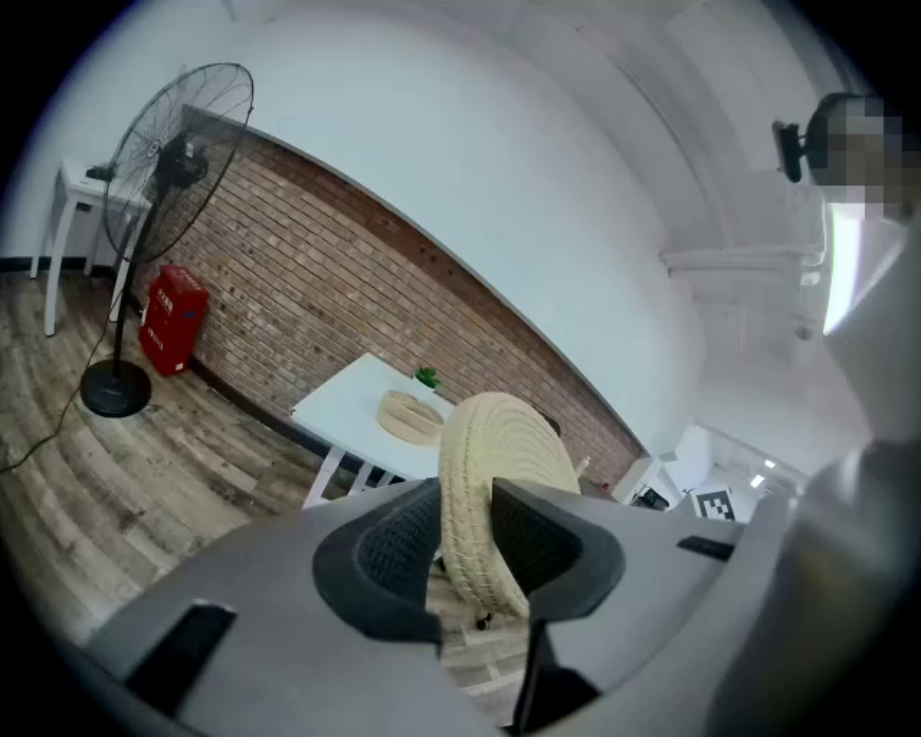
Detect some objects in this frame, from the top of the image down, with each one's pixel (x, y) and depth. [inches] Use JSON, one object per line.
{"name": "green potted plant", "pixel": [426, 376], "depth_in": 36.1}
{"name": "round woven tray", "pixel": [400, 413], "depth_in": 22.8}

